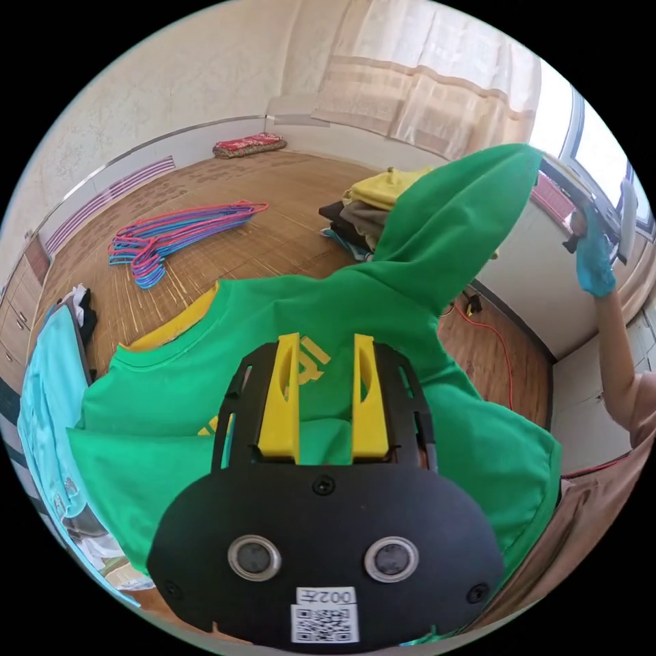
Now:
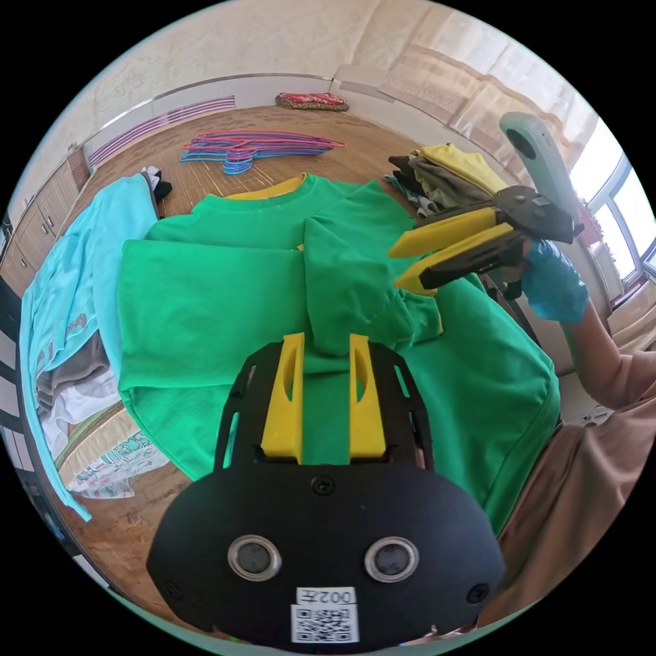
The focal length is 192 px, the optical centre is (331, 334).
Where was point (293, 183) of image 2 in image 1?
[202, 297]
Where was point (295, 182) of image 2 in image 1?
[204, 294]
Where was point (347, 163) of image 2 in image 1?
[276, 227]
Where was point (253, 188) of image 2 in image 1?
[165, 312]
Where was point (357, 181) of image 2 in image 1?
[287, 254]
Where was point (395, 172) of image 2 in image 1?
[332, 225]
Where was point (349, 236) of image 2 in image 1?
hidden
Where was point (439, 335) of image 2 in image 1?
hidden
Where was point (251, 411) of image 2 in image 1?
on the gripper
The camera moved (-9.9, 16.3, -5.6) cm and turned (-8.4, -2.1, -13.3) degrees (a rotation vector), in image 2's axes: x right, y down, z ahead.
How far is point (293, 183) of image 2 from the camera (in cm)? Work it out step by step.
Same point in image 1: (202, 297)
Lens distortion: too large to triangulate
Depth by eye ≈ 31.7 cm
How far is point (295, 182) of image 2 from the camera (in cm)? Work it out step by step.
Same point in image 1: (204, 294)
Lens distortion: too large to triangulate
Depth by eye ≈ 31.9 cm
